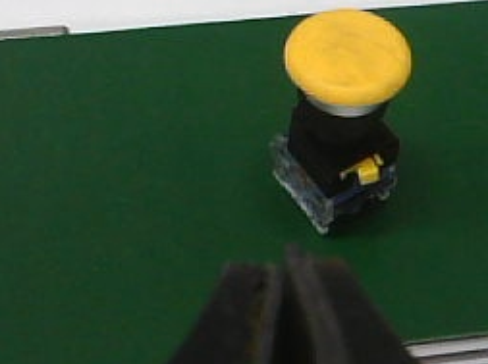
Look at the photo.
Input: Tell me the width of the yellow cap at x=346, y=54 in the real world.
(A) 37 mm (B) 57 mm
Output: A
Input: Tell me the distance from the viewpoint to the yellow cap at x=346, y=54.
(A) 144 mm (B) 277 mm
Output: B
